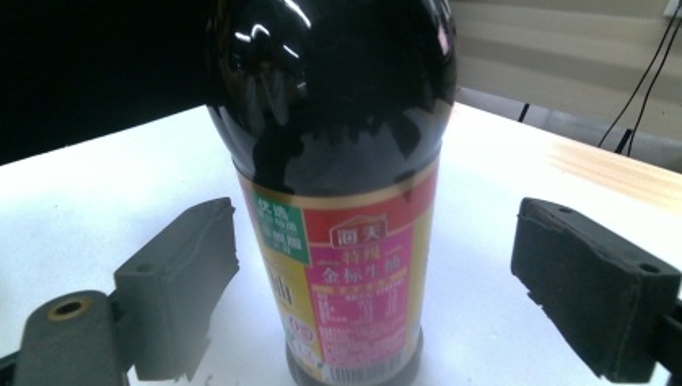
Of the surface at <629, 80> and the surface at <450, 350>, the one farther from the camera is the surface at <629, 80>.
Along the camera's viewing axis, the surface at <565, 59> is 114.4 cm out.
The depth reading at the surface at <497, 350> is 18.2 cm.
